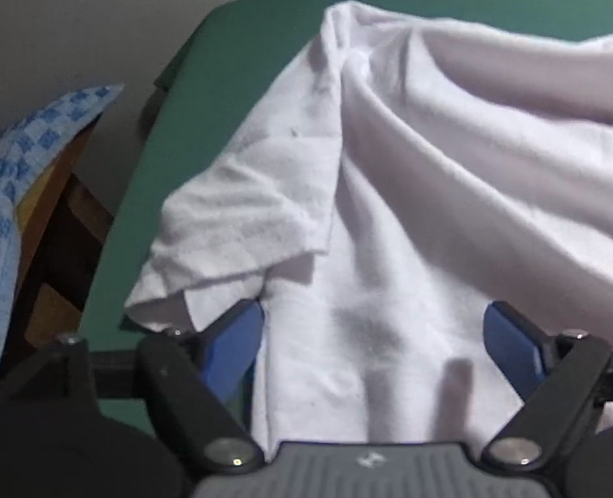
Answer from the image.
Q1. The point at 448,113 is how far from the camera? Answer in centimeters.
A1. 19.4

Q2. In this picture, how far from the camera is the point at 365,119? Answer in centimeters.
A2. 21.6

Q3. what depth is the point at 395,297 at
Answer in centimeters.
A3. 18.3

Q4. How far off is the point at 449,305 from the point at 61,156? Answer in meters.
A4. 0.400

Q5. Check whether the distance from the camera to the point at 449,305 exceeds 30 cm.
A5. no

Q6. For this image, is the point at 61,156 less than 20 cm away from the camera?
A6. no

